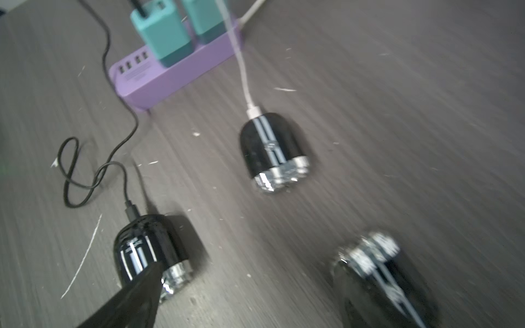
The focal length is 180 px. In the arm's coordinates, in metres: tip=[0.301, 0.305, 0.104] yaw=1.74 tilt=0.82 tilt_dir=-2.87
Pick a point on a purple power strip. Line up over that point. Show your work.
Purple power strip: pixel (146, 82)
Going straight down, the gripper lands at: (264, 255)
Gap right in the image ≈ -0.127 m
Gap up in the image ≈ 0.165 m
Image right, in the arm's axes = (cos(yaw), sin(yaw)) = (cos(1.74), sin(1.74)) = (-0.168, 0.986)
Image up, in the arm's axes = (-sin(yaw), cos(yaw)) = (-0.986, -0.168)
Move = gap right × image right + gap up × image up = -0.127 × (-0.168, 0.986) + 0.165 × (-0.986, -0.168) = (-0.141, -0.153) m
Goal = tip + move = (0.301, 0.305) + (-0.141, -0.153) = (0.160, 0.152) m
Distance to move = √((-0.141)² + (-0.153)²) = 0.208 m
Lined up before moving (within 0.02 m)? 0.208 ≥ 0.02, so no
